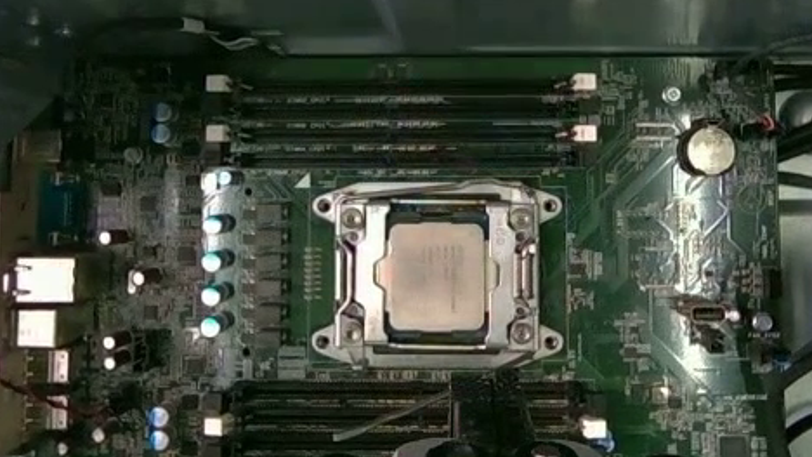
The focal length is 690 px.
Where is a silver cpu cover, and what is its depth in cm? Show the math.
Pixel: (438, 259)
Edge pixels: (337, 274), (538, 274)
Size in pixels = 538 - 337 = 201 px
True size ≈ 8.2 cm
Depth = focal length * true size / size in pixels = 690 * 8.2 / 201 = 28.1 cm
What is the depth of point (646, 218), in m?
0.29
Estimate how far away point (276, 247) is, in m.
0.28
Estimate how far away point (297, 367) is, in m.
0.28
